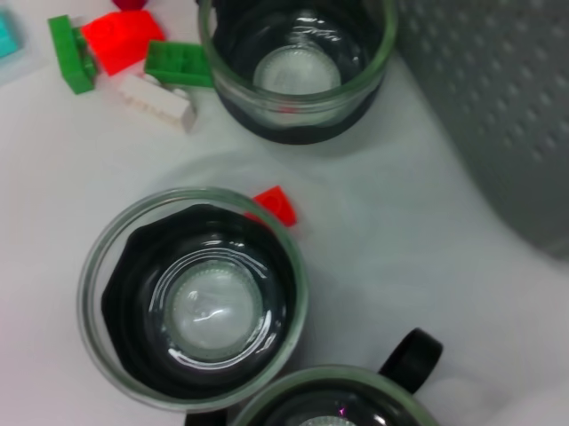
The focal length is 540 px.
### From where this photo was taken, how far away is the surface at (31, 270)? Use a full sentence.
From the viewpoint of this photo, the surface at (31, 270) is 8.9 inches away.

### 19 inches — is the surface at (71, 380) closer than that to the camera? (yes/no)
Yes

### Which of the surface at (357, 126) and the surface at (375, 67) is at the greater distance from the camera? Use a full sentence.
Of the surface at (357, 126) and the surface at (375, 67), the one farther from the camera is the surface at (357, 126).

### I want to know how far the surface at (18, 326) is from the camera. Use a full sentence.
The range from the camera to the surface at (18, 326) is 8.6 inches.

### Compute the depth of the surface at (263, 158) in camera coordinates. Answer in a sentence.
The distance between the camera and the surface at (263, 158) comes out to 9.4 inches.

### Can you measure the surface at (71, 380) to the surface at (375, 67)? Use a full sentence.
Measured in 3D, the distance from the surface at (71, 380) to the surface at (375, 67) is 6.6 inches.

